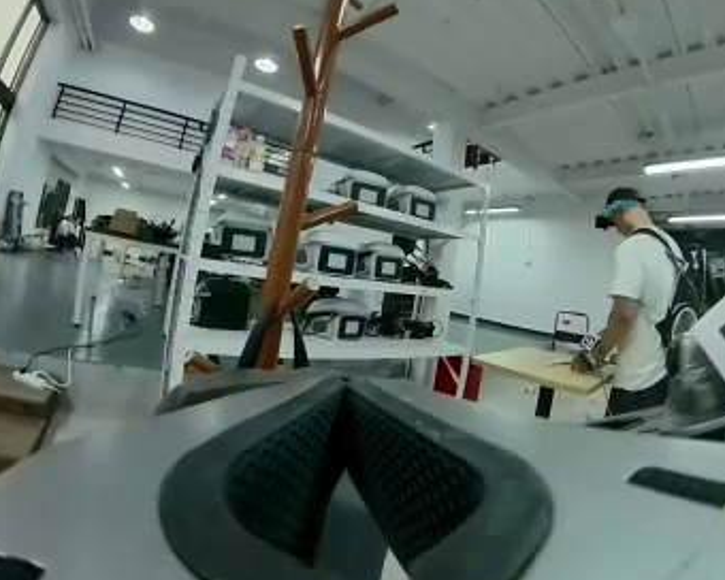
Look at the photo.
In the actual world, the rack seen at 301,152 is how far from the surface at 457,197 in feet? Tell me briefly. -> The distance separating the rack seen at 301,152 and the surface at 457,197 is roughly 8.7 ft.
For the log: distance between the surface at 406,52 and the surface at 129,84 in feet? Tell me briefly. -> As the crow flies, the surface at 406,52 to the surface at 129,84 is 22.1 ft.
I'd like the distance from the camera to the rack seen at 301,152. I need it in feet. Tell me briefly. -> From the lens, the rack seen at 301,152 is about 1.2 ft away.
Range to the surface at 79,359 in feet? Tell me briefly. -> The surface at 79,359 lies at roughly 4.8 ft from the camera.
